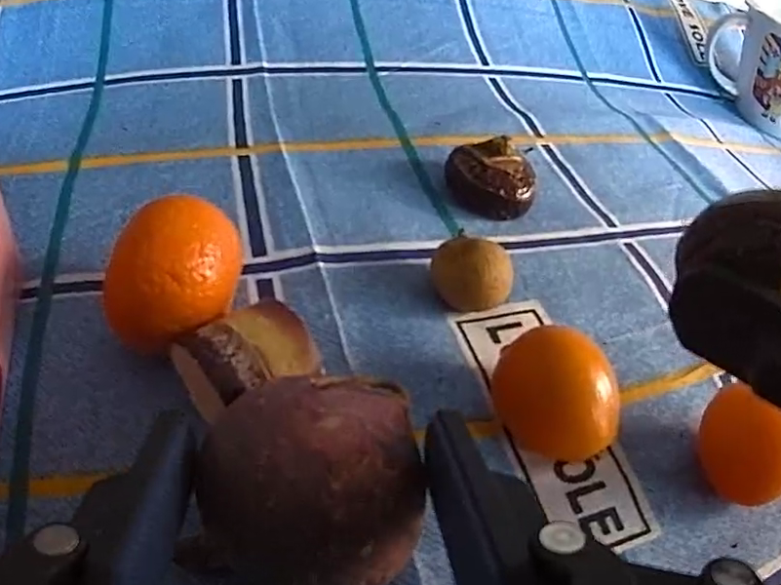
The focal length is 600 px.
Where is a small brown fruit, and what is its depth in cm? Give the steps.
Pixel: (469, 269)
Endpoints: (430, 272), (513, 272)
Span in pixels = 513 - 430 = 83 px
Actual span ~ 2.8 cm
Depth = focal length * actual span / span in pixels = 600 * 2.8 / 83 = 20.2 cm
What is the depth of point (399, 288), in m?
0.205
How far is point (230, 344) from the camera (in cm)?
14.3
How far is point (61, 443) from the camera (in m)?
0.153
